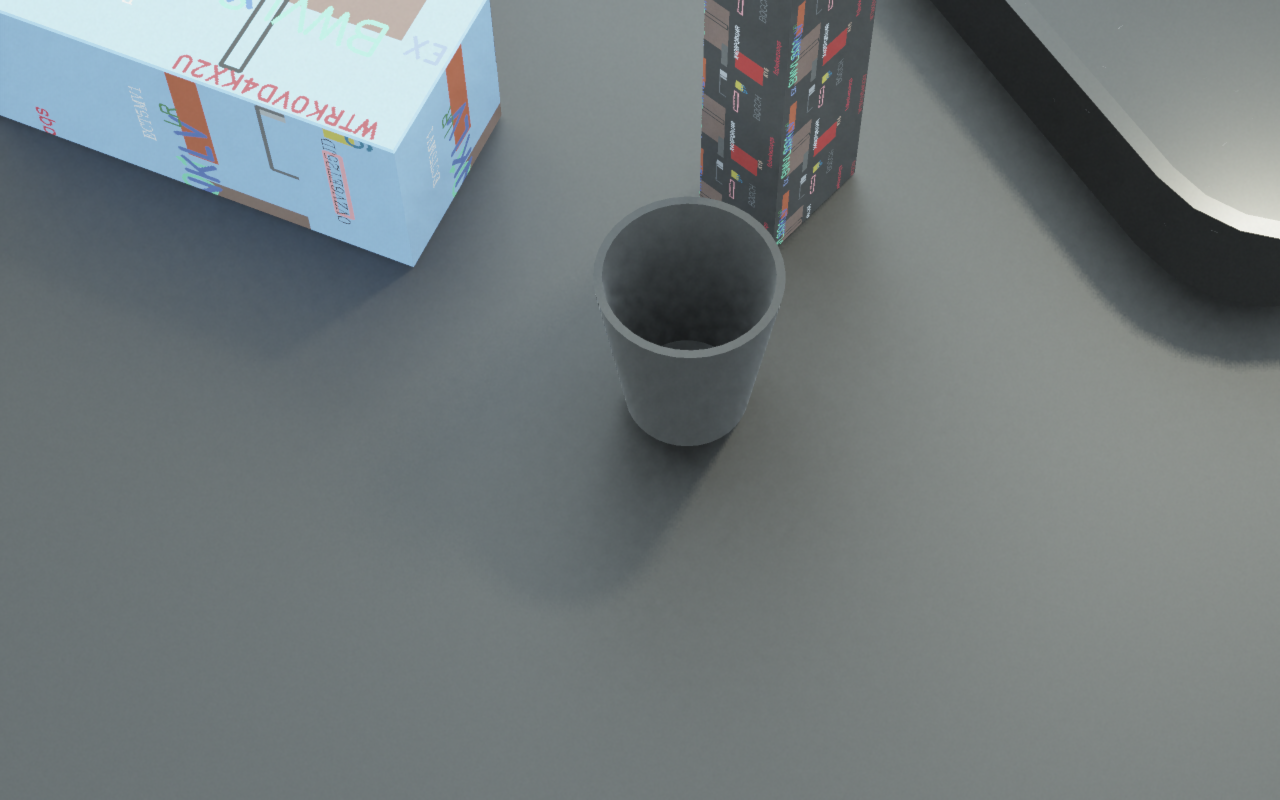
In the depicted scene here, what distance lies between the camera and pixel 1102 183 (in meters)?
0.86

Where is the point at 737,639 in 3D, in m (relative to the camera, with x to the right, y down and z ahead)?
(0.034, 0.083, 0.778)

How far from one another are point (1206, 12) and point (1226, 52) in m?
0.02

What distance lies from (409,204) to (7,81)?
172 mm

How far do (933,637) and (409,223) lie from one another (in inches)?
9.61

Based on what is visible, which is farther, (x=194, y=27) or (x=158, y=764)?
(x=194, y=27)

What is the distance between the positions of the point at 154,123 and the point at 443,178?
0.361 feet

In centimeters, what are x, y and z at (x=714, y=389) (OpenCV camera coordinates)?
(2.6, -0.4, 77.2)

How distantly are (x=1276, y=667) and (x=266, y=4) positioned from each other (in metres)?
0.43

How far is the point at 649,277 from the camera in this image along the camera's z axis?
0.80 meters

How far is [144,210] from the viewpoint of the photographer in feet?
2.85

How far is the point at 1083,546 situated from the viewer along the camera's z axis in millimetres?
795

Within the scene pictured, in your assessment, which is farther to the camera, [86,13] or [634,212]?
[86,13]

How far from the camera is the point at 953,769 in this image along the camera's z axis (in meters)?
0.75

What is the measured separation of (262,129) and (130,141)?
7.7cm

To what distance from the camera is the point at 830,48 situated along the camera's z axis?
30.74 inches

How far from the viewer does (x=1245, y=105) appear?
0.89 metres

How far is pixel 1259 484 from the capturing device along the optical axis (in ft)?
2.65

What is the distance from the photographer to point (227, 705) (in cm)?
76.7

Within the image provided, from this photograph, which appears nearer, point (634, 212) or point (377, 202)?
point (634, 212)

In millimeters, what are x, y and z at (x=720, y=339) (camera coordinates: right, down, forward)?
(30, -22, 827)
